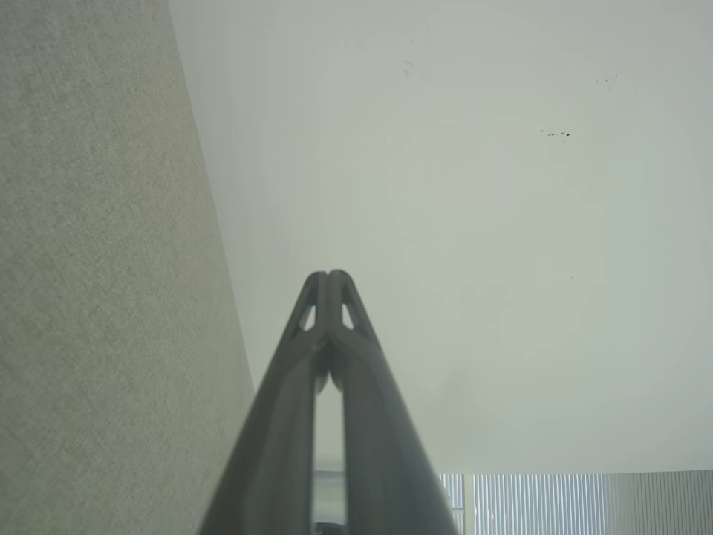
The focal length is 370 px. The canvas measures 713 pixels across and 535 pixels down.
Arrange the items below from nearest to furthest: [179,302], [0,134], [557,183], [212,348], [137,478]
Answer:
[0,134], [137,478], [179,302], [212,348], [557,183]

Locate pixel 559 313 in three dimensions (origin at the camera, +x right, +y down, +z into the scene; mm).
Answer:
(436, 98, 793)

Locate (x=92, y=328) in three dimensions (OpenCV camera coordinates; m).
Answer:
(-0.134, 0.031, 0.177)

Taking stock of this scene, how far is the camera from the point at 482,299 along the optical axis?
2.542 feet

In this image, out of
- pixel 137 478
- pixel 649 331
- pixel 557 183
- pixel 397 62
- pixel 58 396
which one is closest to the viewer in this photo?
pixel 58 396

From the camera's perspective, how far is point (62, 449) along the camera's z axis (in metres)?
0.162

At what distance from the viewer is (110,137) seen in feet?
0.609

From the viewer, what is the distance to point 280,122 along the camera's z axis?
54.9cm

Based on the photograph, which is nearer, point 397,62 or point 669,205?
point 397,62

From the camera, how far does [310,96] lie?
20.81 inches

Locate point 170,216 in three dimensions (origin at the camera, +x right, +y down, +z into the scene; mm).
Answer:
(-132, -36, 251)

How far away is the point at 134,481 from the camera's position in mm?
216

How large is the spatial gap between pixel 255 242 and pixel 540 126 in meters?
0.522

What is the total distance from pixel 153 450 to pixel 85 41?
0.801 ft

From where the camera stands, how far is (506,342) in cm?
85.0

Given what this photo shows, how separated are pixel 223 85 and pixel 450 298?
574 millimetres

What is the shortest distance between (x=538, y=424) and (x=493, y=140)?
0.753m

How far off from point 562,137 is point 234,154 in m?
0.525

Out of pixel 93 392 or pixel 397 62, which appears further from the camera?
pixel 397 62

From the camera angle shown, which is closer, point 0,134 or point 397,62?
point 0,134

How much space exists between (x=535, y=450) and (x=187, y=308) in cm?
101.2

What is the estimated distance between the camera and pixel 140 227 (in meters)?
0.215

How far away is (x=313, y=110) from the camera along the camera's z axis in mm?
541
